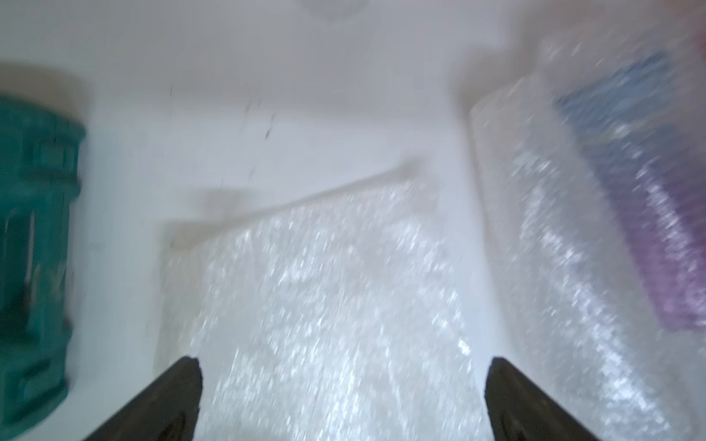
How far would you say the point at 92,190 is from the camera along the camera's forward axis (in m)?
0.249

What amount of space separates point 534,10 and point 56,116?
473mm

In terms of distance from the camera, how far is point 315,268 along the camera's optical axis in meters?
0.282

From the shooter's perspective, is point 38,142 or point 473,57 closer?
point 38,142

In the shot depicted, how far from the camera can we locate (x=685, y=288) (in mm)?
267

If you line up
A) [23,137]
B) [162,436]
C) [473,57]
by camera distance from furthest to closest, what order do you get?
[473,57]
[23,137]
[162,436]

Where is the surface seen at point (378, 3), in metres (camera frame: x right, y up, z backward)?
(0.026, 0.212, -0.292)

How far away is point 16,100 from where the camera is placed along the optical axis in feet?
0.680

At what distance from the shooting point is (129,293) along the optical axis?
0.842 ft

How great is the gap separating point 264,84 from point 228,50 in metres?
0.046

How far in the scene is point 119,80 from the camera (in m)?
0.254

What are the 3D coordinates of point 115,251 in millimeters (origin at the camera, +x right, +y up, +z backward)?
(-214, -26, -252)

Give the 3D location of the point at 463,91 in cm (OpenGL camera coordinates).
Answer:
(11.7, 12.9, -30.6)

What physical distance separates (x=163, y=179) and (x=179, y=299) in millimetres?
105

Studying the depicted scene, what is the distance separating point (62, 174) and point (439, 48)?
36.5 centimetres

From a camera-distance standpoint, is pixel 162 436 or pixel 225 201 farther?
pixel 225 201

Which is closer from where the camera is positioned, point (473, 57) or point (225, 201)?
point (225, 201)

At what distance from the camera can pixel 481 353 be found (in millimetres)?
312

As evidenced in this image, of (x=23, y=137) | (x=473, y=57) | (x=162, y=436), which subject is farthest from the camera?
(x=473, y=57)

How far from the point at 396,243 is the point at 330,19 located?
224 mm

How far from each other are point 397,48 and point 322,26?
0.263ft

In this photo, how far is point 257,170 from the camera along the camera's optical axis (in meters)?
0.274

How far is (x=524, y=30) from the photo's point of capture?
318 mm
